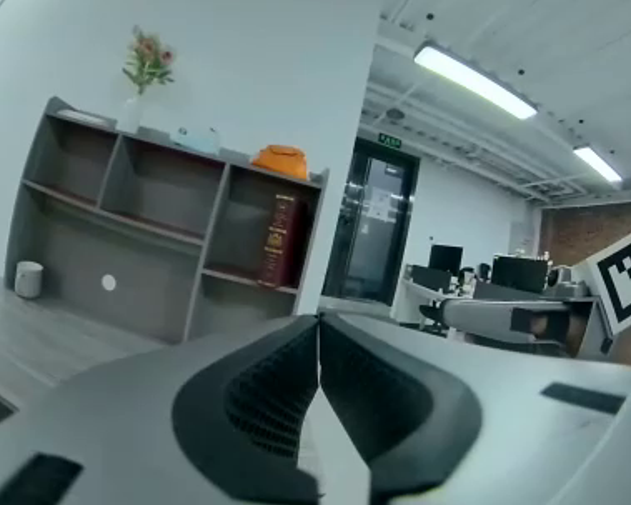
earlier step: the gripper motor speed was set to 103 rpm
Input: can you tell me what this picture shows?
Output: it's a tilted view past a gripper's black fingers of a grey shelf unit holding a few items, with a dark door and office desks with monitors in the background.
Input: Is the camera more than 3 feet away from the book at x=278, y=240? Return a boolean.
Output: False
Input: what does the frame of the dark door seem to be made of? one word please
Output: metal
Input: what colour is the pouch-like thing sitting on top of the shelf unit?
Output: it's orange.
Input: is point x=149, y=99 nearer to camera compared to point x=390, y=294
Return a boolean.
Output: True
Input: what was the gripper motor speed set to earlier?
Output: it was set to 103 rpm.
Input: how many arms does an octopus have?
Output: eight arms
